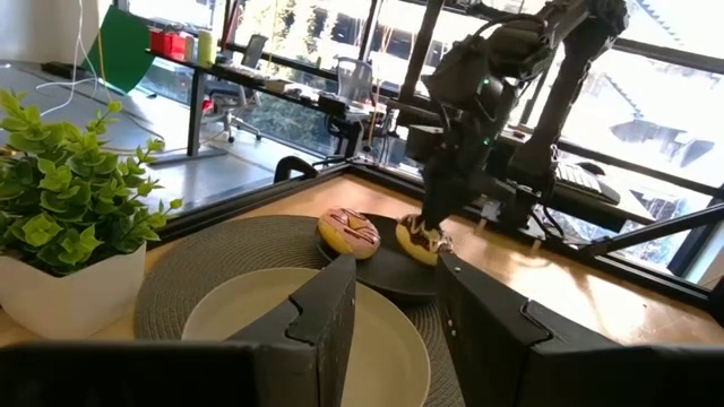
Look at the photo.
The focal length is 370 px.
the point at (375, 44) distance from the point at (227, 329) (meters) = 3.51
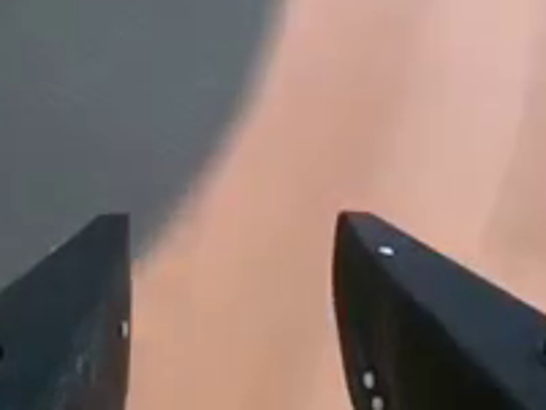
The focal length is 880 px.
the point at (411, 77) distance from the point at (389, 20) (meters) = 0.02
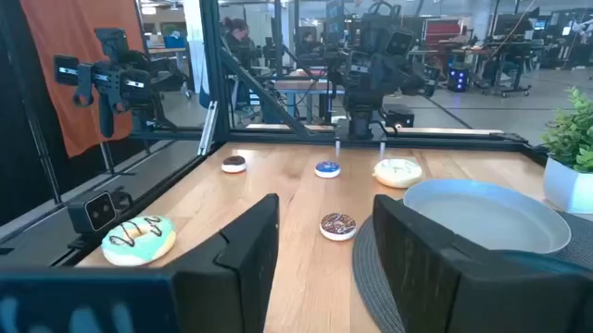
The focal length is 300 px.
the point at (256, 314) distance from the point at (483, 36) (meters) = 4.85
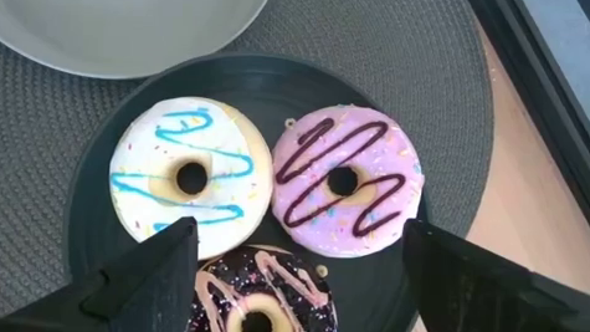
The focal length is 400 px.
the point at (523, 100) distance from the point at (524, 208) (meters) = 0.08
